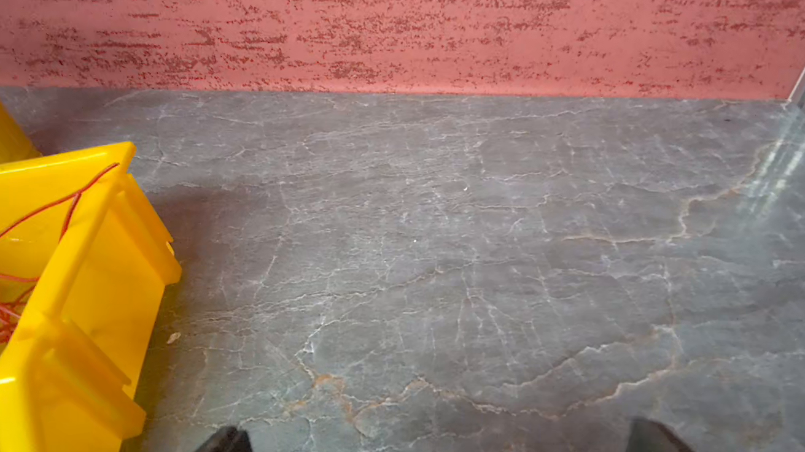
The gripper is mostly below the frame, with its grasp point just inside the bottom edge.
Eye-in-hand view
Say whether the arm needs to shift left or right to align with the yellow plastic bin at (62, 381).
Left!
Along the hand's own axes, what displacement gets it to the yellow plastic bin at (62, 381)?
Left by 138 millimetres / down by 32 millimetres / forward by 47 millimetres.
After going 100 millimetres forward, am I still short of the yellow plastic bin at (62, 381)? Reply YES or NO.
NO.
